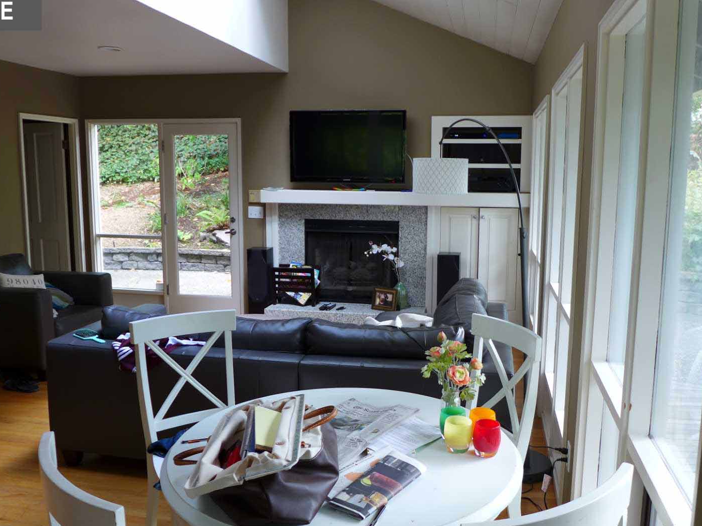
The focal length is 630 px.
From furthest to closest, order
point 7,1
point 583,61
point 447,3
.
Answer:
point 447,3, point 7,1, point 583,61

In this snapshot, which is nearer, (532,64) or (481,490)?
(481,490)

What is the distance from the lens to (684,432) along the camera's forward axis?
1367mm

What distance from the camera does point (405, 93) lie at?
5888mm

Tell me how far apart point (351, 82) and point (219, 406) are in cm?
414

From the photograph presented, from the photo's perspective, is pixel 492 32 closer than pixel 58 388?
No

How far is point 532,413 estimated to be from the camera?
2155 millimetres

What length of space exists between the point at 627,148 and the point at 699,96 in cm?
74

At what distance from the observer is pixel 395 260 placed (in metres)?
6.08

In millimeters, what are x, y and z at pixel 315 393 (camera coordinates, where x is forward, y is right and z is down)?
(2190, -121, 451)

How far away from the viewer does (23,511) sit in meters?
2.87

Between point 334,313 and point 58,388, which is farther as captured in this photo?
point 334,313

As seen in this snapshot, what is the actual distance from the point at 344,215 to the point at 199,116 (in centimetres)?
176

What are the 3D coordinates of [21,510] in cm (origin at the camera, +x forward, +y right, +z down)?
(288, -145, 110)

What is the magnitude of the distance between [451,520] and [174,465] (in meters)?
0.74

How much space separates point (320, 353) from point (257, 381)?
31cm

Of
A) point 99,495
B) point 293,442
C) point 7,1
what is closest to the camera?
point 293,442

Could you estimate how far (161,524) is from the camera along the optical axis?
2.76 metres

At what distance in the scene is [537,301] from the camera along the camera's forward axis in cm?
458

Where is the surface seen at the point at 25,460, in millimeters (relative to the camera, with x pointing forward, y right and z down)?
(3403, -1693, 1030)

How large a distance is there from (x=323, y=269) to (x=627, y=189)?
4440mm

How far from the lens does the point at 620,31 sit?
2.01 meters

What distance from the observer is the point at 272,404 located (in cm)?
178
